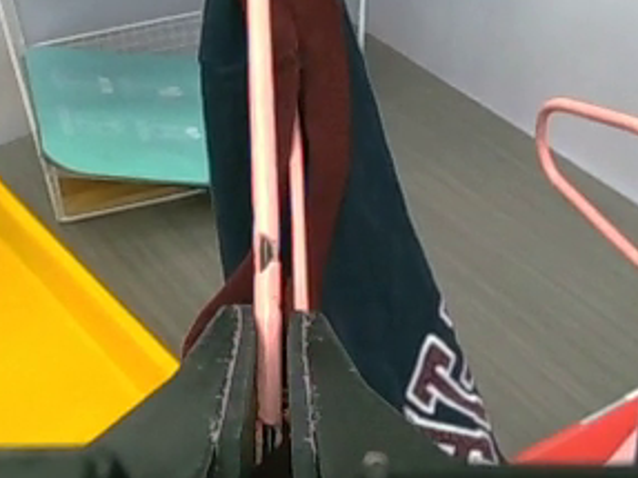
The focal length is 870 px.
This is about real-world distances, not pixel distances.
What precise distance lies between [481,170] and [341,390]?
0.76 metres

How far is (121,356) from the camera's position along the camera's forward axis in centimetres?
65.2

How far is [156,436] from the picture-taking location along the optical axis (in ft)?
0.29

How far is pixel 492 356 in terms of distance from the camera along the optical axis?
0.68 metres

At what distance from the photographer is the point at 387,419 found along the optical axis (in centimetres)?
9.6

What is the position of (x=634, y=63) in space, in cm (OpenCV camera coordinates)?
(27.2, -15.2, 75.8)

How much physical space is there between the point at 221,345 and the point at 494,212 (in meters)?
0.70

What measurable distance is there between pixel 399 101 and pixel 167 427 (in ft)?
2.84

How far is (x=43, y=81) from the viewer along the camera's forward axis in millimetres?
805

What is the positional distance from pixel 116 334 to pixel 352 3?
559 millimetres

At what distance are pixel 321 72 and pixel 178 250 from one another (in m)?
0.60

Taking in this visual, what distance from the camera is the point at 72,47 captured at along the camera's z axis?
880 millimetres

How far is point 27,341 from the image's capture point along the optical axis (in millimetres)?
683

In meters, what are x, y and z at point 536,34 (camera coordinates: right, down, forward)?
(0.207, -0.195, 0.835)

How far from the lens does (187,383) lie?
0.351 feet

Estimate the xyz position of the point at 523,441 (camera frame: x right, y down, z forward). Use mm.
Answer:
(143, 142, 618)

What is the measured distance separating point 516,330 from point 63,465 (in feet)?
2.24

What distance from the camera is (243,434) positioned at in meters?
0.09
